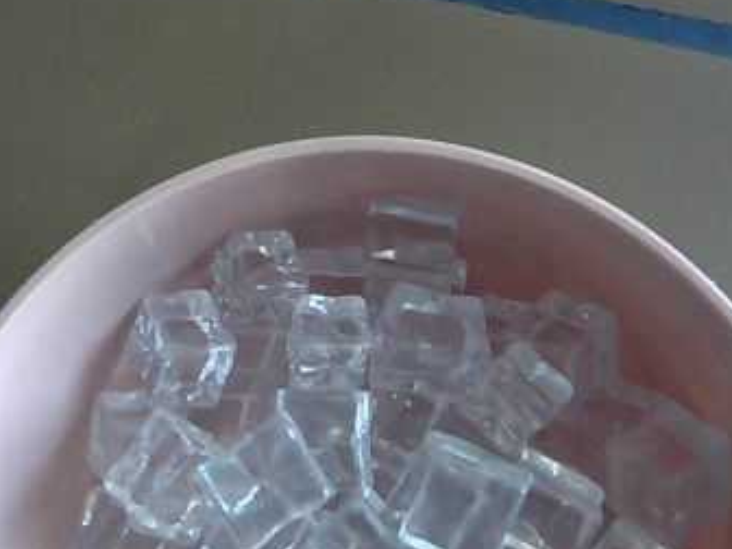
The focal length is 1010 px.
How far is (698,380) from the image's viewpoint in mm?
240

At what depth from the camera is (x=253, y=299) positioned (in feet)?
0.858

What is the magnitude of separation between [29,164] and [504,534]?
0.188m

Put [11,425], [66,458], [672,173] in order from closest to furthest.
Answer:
[11,425] < [66,458] < [672,173]

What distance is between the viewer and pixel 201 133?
320 mm

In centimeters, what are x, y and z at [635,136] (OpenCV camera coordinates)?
(8.3, -4.3, 31.2)

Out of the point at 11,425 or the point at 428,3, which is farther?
the point at 428,3

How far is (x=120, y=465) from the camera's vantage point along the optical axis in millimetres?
261

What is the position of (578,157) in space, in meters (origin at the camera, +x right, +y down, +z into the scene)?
(0.066, -0.036, 0.313)

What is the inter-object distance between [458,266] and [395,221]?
2.1 centimetres

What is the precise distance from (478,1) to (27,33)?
0.148m

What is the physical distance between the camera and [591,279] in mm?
245

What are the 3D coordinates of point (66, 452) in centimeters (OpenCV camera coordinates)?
(-7.9, 4.7, 26.6)

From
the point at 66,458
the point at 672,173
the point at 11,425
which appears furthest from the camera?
the point at 672,173

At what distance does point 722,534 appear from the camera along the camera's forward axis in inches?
9.77

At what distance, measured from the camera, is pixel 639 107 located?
0.312 meters

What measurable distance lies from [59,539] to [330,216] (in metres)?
0.114

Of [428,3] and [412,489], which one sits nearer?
[412,489]

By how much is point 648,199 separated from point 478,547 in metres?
0.123

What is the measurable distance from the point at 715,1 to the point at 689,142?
0.045 meters

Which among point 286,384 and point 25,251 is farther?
point 25,251

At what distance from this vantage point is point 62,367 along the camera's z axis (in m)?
0.250

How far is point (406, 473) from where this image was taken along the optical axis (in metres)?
0.252
